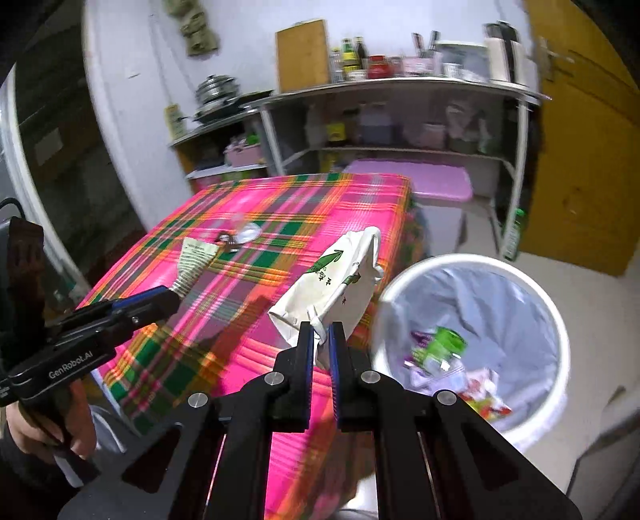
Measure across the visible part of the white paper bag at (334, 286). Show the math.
Real size ≈ 4.8 cm
Edges: (309, 268), (365, 309)
Apparent size = sqrt((365 - 309)^2 + (309 - 268)^2) = 69 px
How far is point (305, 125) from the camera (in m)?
1.155
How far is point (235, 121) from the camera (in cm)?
94.3
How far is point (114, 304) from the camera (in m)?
0.142
